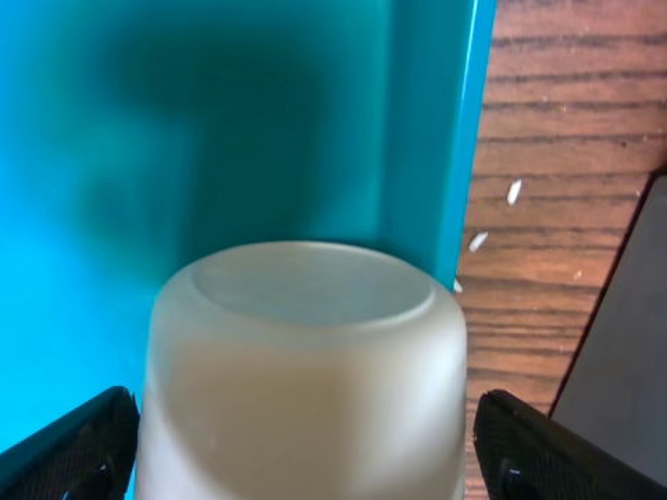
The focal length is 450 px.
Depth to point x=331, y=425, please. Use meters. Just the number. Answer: 0.071
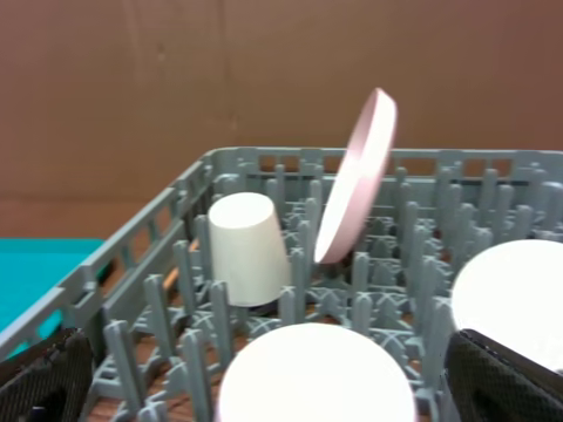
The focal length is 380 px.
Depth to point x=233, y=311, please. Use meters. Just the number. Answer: 0.355
